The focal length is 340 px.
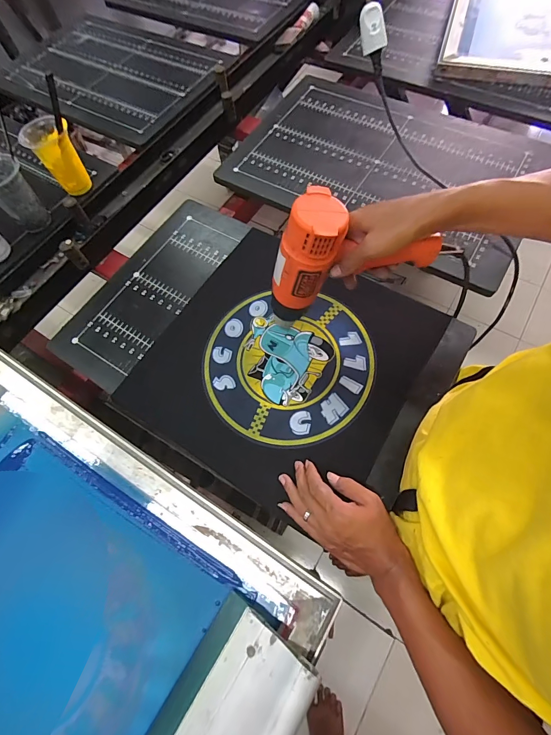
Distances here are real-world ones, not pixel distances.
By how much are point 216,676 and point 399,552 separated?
0.238m

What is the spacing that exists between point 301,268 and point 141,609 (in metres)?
0.449

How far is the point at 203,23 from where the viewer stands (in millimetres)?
996

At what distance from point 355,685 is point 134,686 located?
1.097 m

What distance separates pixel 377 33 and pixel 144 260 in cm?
59.1

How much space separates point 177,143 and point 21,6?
1930 mm

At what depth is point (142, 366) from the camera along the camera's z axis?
1.816 feet

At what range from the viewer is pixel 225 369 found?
1.765ft

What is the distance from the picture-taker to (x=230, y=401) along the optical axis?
0.518 metres

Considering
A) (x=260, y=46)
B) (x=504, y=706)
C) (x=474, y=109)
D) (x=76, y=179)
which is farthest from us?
(x=260, y=46)

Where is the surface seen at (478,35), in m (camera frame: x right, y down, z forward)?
(0.504, -0.825, 0.840)

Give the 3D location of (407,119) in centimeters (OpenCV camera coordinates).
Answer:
(29.7, -55.8, 75.8)

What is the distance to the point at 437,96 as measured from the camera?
2.684 feet

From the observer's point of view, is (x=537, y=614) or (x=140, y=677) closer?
(x=537, y=614)

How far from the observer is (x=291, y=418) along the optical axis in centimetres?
50.1

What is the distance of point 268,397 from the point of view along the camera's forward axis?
1.697ft

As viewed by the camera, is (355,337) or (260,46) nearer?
(355,337)

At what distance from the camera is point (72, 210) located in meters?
0.653

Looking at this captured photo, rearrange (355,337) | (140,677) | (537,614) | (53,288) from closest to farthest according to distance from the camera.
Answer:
(537,614) → (140,677) → (355,337) → (53,288)

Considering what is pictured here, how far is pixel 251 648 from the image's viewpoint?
14.49 inches

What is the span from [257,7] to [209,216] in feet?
2.902

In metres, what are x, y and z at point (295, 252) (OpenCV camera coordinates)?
(0.021, -0.126, 0.368)

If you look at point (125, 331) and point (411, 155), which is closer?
point (125, 331)
